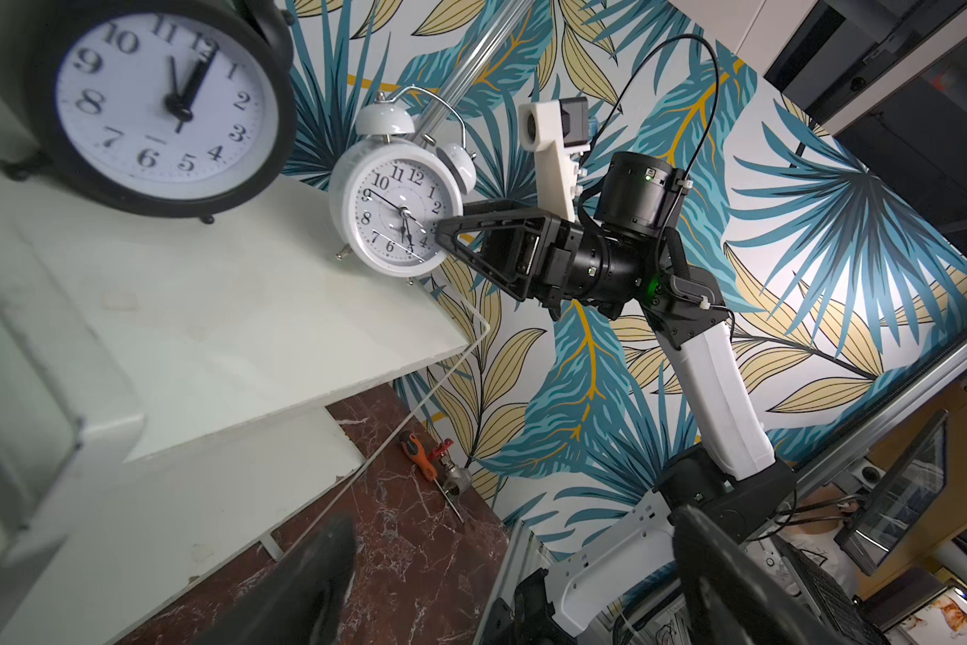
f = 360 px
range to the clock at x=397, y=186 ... 242 mm
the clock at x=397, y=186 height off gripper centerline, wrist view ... 54 mm up
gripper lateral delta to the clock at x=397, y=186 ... 77 mm to the left
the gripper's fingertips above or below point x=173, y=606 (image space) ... above
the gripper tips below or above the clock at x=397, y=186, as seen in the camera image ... below
